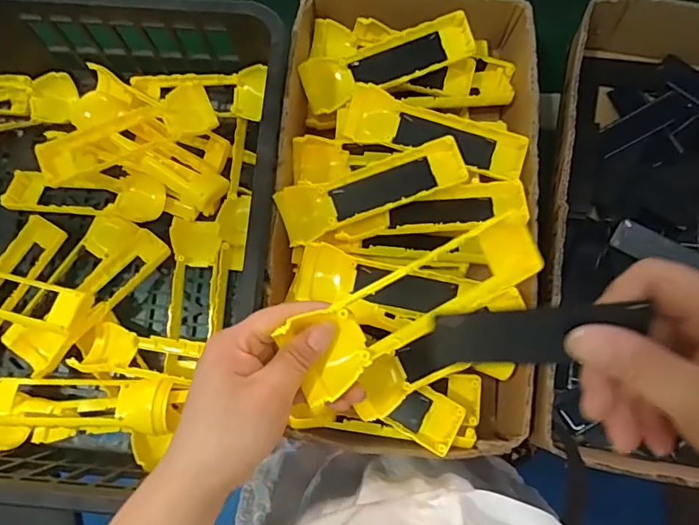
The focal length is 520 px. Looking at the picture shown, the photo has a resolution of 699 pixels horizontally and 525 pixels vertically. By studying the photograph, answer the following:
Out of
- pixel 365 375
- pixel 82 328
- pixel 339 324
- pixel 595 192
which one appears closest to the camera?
pixel 339 324

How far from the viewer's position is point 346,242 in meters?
0.45

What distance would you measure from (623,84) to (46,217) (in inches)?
24.66

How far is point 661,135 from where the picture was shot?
52.5 centimetres

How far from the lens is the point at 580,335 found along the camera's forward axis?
22.3 centimetres

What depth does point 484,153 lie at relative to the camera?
486mm

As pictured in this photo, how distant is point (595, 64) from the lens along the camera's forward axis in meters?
0.57

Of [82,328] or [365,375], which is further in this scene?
[82,328]

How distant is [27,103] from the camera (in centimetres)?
55.3

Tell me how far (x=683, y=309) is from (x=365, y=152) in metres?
0.33

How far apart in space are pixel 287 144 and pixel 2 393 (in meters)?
0.34

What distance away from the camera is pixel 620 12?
52.5 centimetres

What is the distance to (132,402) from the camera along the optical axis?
460 mm

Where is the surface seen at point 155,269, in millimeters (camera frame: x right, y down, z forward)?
(-198, 8, 525)

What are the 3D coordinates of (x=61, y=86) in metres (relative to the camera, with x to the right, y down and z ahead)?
(-0.309, -0.189, 0.549)

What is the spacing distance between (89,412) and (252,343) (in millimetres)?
267

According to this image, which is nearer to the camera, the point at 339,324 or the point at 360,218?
the point at 339,324

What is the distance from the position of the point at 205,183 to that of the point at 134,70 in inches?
6.69

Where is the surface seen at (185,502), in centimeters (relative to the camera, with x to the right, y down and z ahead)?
(-8.4, 12.3, 26.4)

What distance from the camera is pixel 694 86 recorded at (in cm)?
54.2

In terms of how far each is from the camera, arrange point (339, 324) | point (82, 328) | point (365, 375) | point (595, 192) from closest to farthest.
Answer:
point (339, 324), point (365, 375), point (82, 328), point (595, 192)

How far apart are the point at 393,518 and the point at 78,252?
0.42 metres

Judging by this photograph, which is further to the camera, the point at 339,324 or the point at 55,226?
the point at 55,226
